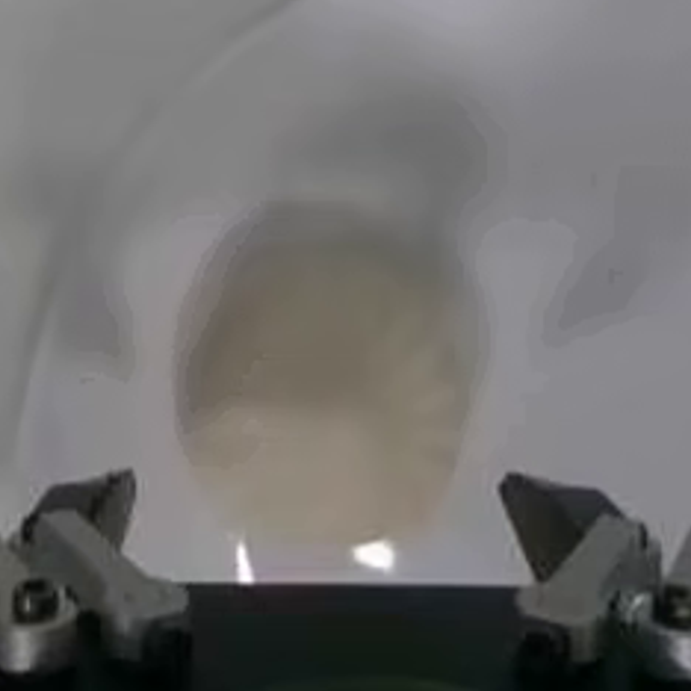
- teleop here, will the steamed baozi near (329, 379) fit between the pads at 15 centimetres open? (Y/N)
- Y
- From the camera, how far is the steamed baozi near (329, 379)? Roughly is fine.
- Maybe 28 centimetres.
